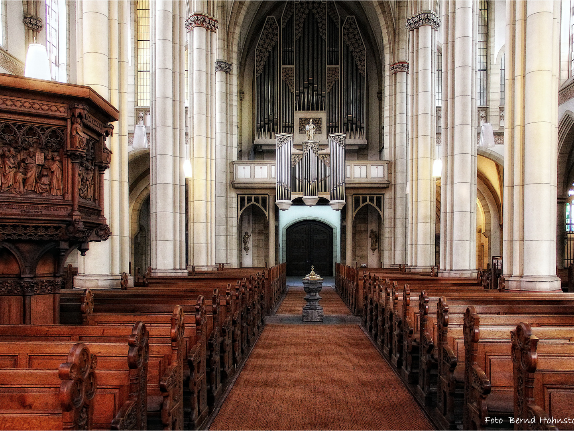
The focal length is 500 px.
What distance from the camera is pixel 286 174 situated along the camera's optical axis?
66.4 ft

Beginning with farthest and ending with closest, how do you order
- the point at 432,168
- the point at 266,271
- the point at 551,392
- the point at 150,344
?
1. the point at 432,168
2. the point at 266,271
3. the point at 150,344
4. the point at 551,392

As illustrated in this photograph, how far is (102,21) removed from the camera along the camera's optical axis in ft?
25.5

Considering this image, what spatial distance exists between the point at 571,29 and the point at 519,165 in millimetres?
11335

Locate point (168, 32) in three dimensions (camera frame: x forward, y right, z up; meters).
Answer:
(11.52, -2.71, 4.17)

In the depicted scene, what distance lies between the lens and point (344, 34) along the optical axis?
917 inches

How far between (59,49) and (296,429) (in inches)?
583

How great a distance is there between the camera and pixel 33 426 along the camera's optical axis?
2.54 m

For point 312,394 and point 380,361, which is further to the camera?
point 380,361

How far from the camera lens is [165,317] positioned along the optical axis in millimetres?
4746

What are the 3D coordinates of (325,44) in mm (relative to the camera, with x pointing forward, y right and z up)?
(23232, 1771, 7915)

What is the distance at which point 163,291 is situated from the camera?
7210 mm

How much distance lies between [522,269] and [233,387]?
470 cm

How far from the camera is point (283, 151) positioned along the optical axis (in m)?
20.2

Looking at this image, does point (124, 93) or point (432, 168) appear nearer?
point (124, 93)

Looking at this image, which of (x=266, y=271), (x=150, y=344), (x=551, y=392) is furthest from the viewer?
(x=266, y=271)

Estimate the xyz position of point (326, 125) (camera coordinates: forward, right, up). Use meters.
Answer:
(22.98, 1.81, 4.15)

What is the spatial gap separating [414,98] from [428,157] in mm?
2057

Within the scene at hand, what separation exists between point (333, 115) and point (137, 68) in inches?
344

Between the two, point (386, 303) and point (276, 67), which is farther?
point (276, 67)

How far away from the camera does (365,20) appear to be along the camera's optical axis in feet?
76.1

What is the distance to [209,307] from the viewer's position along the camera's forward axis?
19.6 ft

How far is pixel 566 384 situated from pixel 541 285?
15.3 feet
